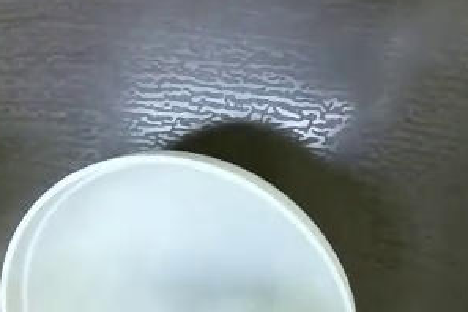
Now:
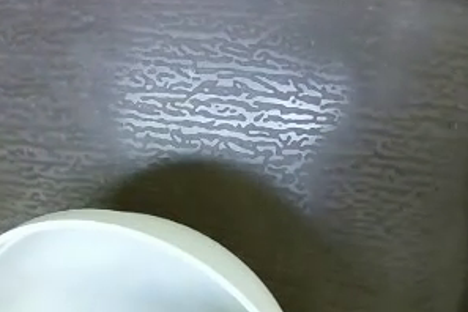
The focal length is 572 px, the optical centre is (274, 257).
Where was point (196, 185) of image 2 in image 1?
[245, 145]
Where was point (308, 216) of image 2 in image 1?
[345, 176]
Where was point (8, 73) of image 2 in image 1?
[72, 40]
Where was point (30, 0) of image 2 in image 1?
out of view
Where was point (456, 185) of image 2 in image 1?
out of view
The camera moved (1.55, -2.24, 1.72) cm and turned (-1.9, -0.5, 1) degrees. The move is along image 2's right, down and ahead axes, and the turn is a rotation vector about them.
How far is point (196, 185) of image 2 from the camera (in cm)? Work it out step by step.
In image 1: (245, 145)
Lens distortion: small
Corrected for the turn = (245, 145) rotated by (1.9, 0.5, -1) degrees = (248, 126)
Shift in y = 126 - 185 = -59 px
Pixels from centre = 126 - 257 = -131 px
Depth = (focal length * move down - pixels from centre * move ahead) / shift = (572 * (-2.24) - (-131) * 1.72) / (-59) = (-1281.28 - (-225.32)) / (-59) = -1055.96 / (-59) = 17.9 cm
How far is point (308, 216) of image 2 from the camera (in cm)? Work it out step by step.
In image 1: (345, 176)
Lens distortion: small
Corrected for the turn = (345, 176) rotated by (1.9, 0.5, -1) degrees = (349, 155)
Shift in y = 155 - 216 = -61 px
Pixels from centre = 155 - 257 = -102 px
Depth = (focal length * move down - pixels from centre * move ahead) / shift = (572 * (-2.24) - (-102) * 1.72) / (-61) = (-1281.28 - (-175.44)) / (-61) = -1105.84 / (-61) = 18.1 cm
